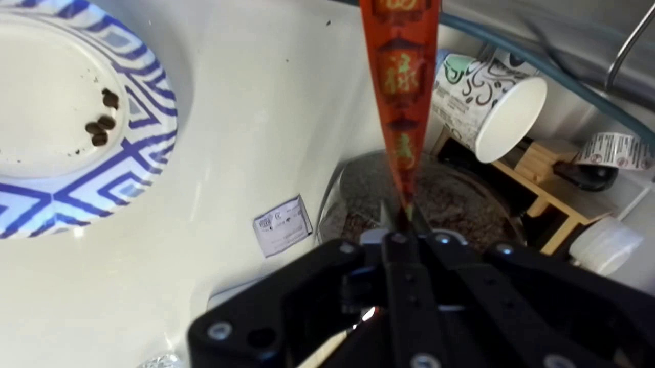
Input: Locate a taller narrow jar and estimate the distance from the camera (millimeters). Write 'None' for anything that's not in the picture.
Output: None
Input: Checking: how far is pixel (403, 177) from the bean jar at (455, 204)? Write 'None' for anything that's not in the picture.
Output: My estimate is 257 mm.
